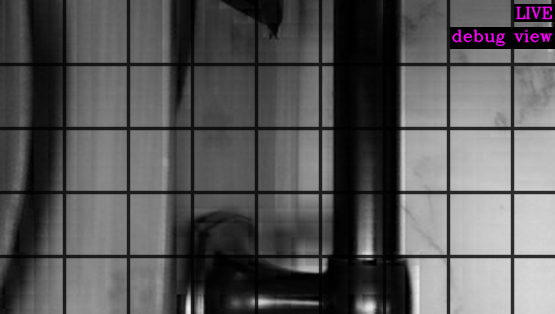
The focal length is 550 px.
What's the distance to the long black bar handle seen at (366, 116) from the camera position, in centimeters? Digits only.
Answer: 16.7
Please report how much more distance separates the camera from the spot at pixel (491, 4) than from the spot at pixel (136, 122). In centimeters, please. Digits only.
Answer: 9.8
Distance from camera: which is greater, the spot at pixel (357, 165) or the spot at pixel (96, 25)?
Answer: spot at pixel (357, 165)
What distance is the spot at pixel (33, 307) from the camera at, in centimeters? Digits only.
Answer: 14.8
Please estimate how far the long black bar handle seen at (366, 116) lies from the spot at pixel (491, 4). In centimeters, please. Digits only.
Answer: 11.3
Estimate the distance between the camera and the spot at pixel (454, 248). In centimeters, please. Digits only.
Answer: 24.2
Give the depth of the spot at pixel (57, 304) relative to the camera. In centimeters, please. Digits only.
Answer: 14.6
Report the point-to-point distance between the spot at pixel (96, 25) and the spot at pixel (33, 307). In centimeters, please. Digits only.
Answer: 7.5
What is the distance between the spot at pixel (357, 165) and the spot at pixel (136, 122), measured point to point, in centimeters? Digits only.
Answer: 6.6
